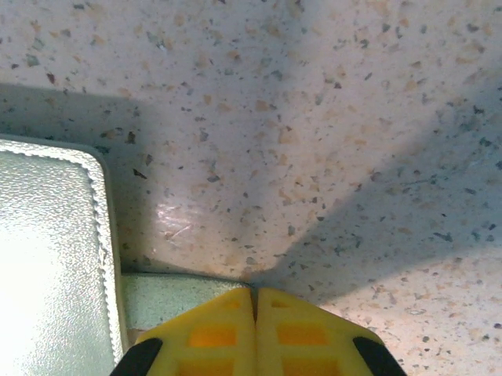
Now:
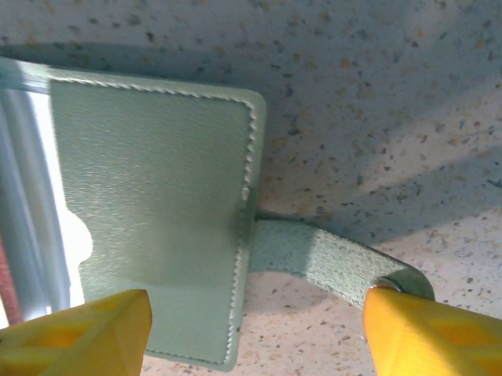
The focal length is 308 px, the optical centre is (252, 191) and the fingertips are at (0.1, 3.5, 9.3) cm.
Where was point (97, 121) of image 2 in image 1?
out of view
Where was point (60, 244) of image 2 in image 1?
out of view
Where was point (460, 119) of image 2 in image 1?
[398, 167]
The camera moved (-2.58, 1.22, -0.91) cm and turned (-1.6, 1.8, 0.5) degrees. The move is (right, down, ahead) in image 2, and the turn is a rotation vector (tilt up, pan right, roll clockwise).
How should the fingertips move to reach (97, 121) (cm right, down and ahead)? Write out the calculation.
In image 1: out of view, so can't triangulate
Estimated depth ≈ 8.4 cm
Right of the camera = (x - centre x) * depth / focal length = (97 - 252) * 8.4 / 308 = -4.2 cm
Down from the camera = (y - centre y) * depth / focal length = (121 - 191) * 8.4 / 308 = -1.9 cm
From the fingertips = (right, down, depth) - fingertips = (-4.2, -1.9, 8.4) - (0.1, 3.5, 9.3) = (-4.3, -5.4, -0.9) cm
Would closing now pinch that exact spot? no
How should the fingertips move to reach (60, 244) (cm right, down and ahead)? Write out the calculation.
In image 1: out of view, so can't triangulate
Estimated depth ≈ 10.4 cm
Right of the camera = (x - centre x) * depth / focal length = (60 - 252) * 10.4 / 308 = -6.5 cm
Down from the camera = (y - centre y) * depth / focal length = (244 - 191) * 10.4 / 308 = 1.8 cm
From the fingertips = (right, down, depth) - fingertips = (-6.5, 1.8, 10.4) - (0.1, 3.5, 9.3) = (-6.6, -1.7, 1.1) cm
Would closing now pinch that exact spot? no
